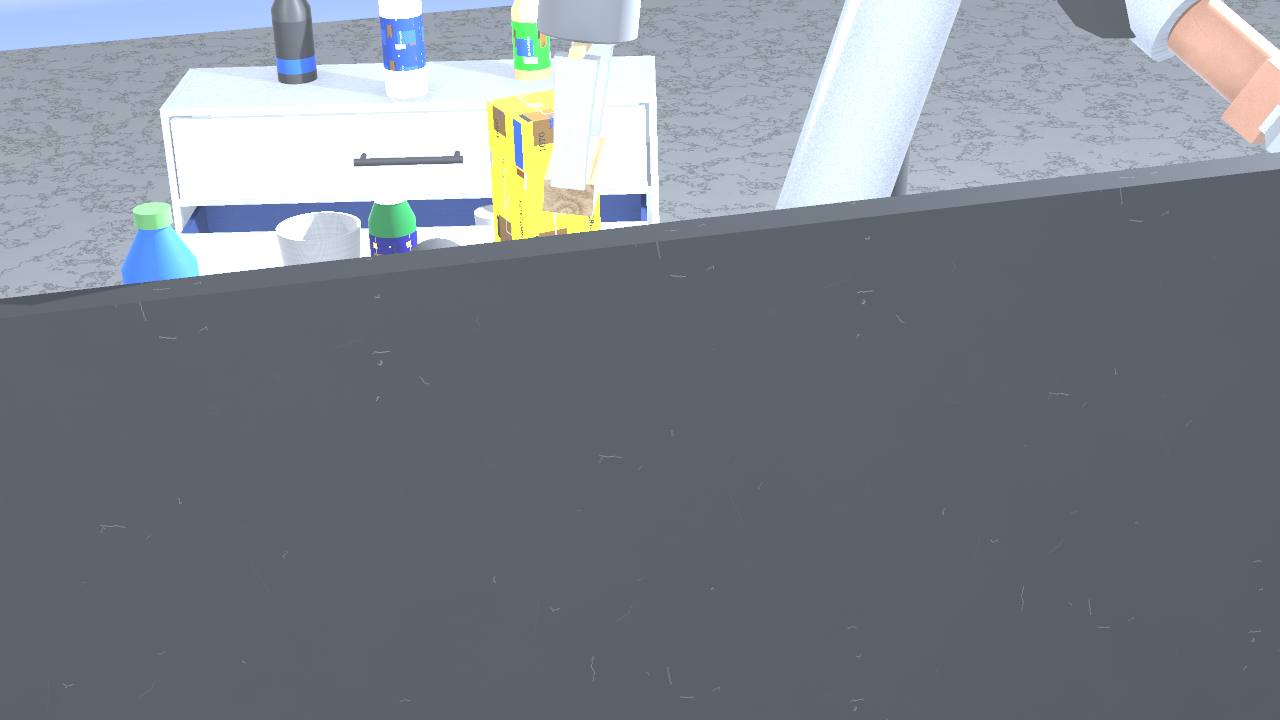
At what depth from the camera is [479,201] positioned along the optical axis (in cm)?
295.2

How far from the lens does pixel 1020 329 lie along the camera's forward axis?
0.836m

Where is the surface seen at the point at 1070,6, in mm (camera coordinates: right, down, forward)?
(284, -233, 1302)

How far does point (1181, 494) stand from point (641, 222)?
1.890 meters

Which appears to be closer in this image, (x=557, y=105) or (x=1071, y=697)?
(x=1071, y=697)

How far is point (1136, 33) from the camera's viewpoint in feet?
4.268

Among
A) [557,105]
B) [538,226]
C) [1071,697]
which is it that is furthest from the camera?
[538,226]

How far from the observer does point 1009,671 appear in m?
0.907

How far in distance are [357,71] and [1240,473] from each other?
7.283ft

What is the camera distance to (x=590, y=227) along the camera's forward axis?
1.693 metres

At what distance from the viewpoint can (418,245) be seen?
5.838 ft

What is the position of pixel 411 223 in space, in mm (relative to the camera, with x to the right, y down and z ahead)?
(-209, -125, 1804)

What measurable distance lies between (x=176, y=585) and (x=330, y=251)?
92.7 cm

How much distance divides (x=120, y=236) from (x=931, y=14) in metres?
3.394

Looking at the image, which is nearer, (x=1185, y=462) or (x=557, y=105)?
(x=1185, y=462)

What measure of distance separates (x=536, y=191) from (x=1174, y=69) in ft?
13.004

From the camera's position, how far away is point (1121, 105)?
4987 mm

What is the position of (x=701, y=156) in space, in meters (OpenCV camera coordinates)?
(0.147, -0.485, 4.709)

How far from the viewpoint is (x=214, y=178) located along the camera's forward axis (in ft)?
9.277

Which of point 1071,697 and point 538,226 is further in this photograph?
point 538,226

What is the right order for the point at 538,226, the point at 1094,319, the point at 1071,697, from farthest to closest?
1. the point at 538,226
2. the point at 1071,697
3. the point at 1094,319

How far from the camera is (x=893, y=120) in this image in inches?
47.93

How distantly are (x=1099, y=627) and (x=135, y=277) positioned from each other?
3.078ft
